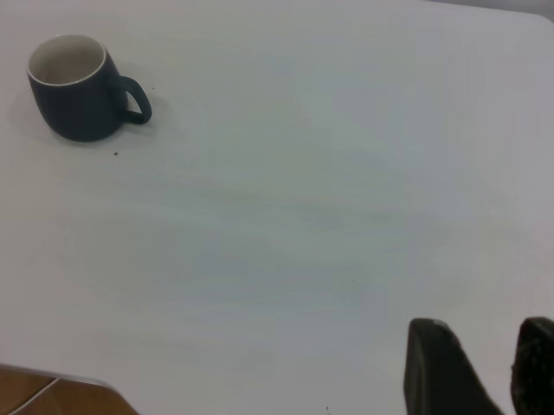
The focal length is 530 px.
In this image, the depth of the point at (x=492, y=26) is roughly 68 centimetres.
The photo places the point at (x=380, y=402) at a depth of 44 centimetres.
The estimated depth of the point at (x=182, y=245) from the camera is 52 centimetres.
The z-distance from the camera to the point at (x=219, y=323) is 48 centimetres.
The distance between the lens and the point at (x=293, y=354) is 46 centimetres.
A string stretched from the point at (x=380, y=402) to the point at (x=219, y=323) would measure 15 centimetres.
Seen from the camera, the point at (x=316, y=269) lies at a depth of 50 centimetres.
